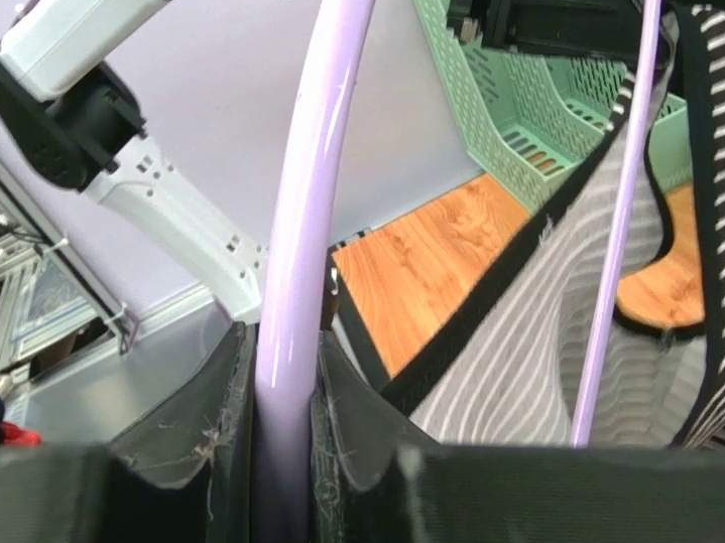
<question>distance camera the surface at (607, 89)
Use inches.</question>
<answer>33.1 in.</answer>
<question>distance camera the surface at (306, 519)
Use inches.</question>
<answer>3.9 in.</answer>
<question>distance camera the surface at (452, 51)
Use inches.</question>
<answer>31.0 in.</answer>
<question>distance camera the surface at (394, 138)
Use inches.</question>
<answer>35.8 in.</answer>
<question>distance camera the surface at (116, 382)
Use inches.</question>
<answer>34.0 in.</answer>
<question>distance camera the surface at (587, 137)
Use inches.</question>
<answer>29.9 in.</answer>
